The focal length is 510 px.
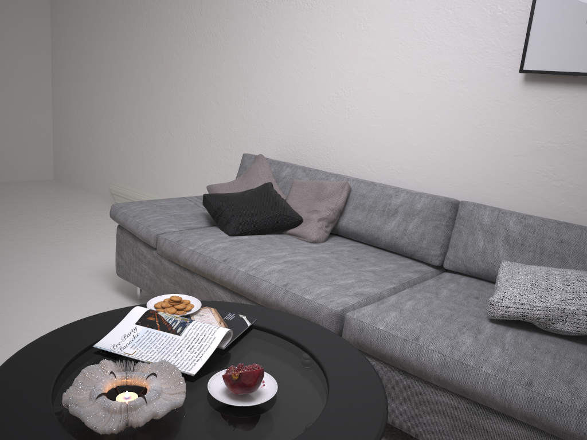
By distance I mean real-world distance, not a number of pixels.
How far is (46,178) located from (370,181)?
432cm

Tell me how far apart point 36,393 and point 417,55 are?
7.67 ft

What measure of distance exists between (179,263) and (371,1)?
1784mm

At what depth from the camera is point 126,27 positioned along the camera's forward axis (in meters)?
4.38

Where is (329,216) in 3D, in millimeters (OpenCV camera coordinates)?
(79, -22, 2577)

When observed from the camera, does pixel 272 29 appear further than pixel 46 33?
No

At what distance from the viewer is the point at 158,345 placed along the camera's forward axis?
1.35 metres

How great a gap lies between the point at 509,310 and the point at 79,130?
470 cm

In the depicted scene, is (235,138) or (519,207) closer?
(519,207)

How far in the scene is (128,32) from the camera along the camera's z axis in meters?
4.36

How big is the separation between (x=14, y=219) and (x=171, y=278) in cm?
231

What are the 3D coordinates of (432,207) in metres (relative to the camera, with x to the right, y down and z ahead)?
(0.55, -0.06, 2.37)

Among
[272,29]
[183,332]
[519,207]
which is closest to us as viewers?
[183,332]

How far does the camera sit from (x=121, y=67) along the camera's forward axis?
4500 mm

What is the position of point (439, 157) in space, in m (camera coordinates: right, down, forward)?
(0.67, -0.34, 2.70)

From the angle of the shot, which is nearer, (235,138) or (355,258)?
(355,258)

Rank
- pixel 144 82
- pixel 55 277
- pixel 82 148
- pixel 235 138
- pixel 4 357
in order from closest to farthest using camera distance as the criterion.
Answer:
pixel 4 357 < pixel 55 277 < pixel 235 138 < pixel 144 82 < pixel 82 148

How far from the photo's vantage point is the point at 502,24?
242 centimetres

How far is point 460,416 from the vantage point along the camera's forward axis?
152 cm

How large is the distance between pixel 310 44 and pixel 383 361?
215 cm

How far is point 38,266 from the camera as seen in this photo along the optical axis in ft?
10.0

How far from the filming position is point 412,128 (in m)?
2.78

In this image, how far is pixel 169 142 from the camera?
419cm
